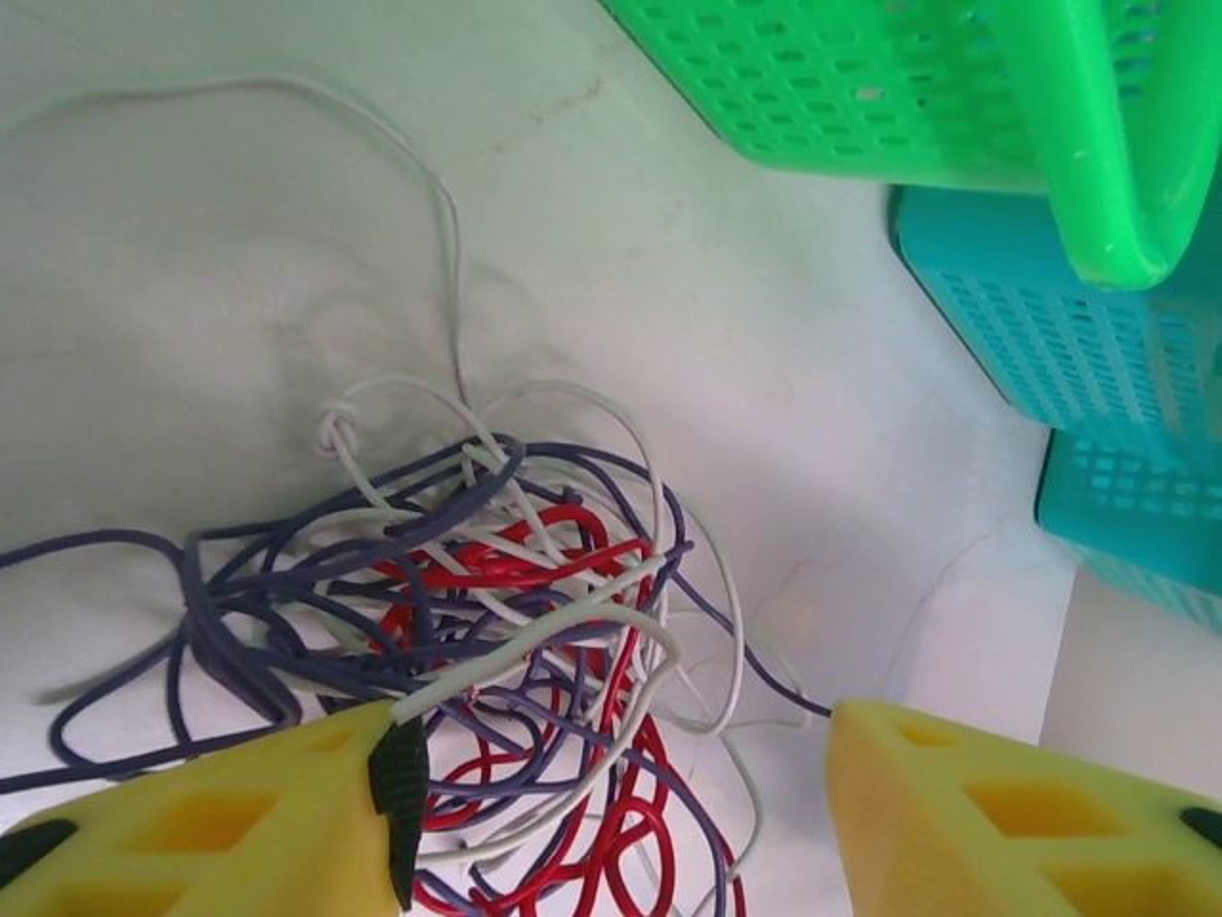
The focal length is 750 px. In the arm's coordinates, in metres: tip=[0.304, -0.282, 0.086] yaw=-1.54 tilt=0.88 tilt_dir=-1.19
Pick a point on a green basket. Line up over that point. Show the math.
Green basket: pixel (1083, 104)
Going straight down, the gripper lands at: (403, 632)
Gap right in the image ≈ 0.057 m
Gap up in the image ≈ 0.078 m
Image right, in the arm's axes = (cos(yaw), sin(yaw)) = (cos(-1.54), sin(-1.54)) = (0.031, -1.000)
Image up, in the arm's axes = (-sin(yaw), cos(yaw)) = (1.000, 0.031)
Move = gap right × image right + gap up × image up = 0.057 × (0.031, -1.000) + 0.078 × (1.000, 0.031) = (0.080, -0.055) m
New position = tip + move = (0.304, -0.282) + (0.080, -0.055) = (0.384, -0.337) m
Distance to move = √(0.080² + (-0.055)²) = 0.097 m
Lined up before the move (within 0.02 m)? 0.097 ≥ 0.02, so no
